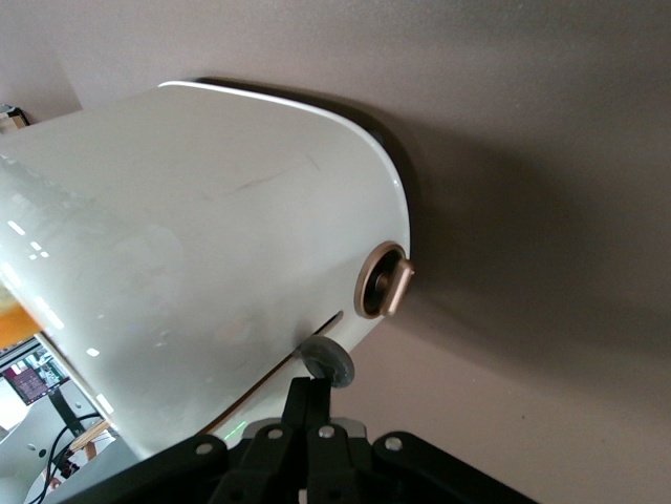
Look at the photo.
What's the depth to the surface at (417, 87)? No need to be exact.
The range from the camera to the surface at (417, 87) is 0.18 m.
Which of the small grey toaster button at (326, 360) and the surface at (62, 29) is the camera farther from?
Between the surface at (62, 29) and the small grey toaster button at (326, 360), the one that lies farther from the camera is the surface at (62, 29).
what is distance of the bronze round knob at (383, 281) to the camera
No need to be exact.
The camera is separated from the bronze round knob at (383, 281) by 0.20 m.
